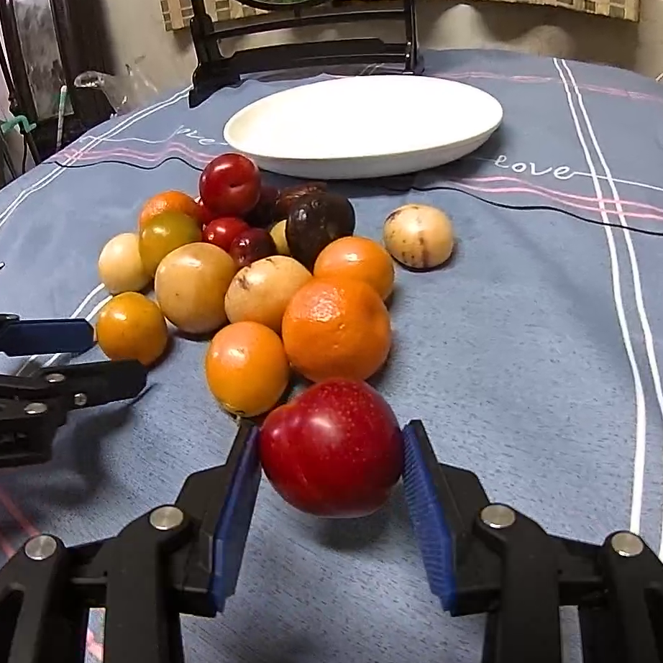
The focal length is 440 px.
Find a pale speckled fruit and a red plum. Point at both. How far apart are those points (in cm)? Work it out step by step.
Pale speckled fruit: at (418, 236), depth ≈ 23.0 cm
Red plum: at (330, 446), depth ≈ 10.5 cm
Gap in the image plane ≈ 8.9 cm
Depth gap = 23.0 − 10.5 = 12.5 cm
Total distance = √(gap in the image plane² + depth gap²) = √(8.9² + 12.5²) = 15.3 cm
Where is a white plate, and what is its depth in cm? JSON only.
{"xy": [365, 125], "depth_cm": 40.9}
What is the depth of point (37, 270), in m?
0.301
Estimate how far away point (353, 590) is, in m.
0.122
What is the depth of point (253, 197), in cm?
26.5
